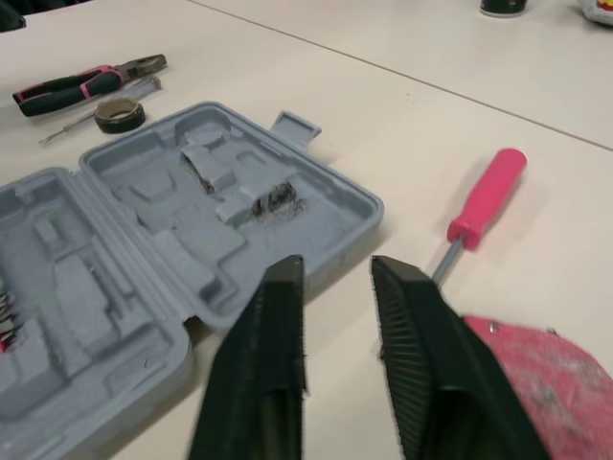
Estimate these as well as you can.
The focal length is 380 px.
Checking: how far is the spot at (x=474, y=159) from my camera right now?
26.7 cm
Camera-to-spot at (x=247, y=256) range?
21.0 cm
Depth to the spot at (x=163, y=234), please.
21.7 cm
